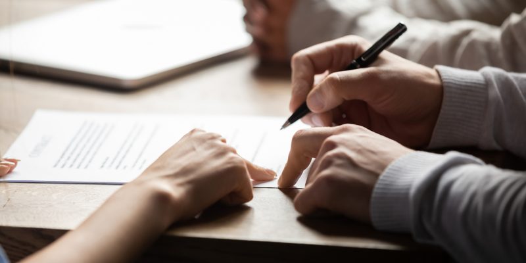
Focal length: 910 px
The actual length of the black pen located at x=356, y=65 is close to one hundred thirty-eight millimetres.
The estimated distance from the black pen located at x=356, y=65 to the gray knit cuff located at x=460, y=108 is ninety-five millimetres.
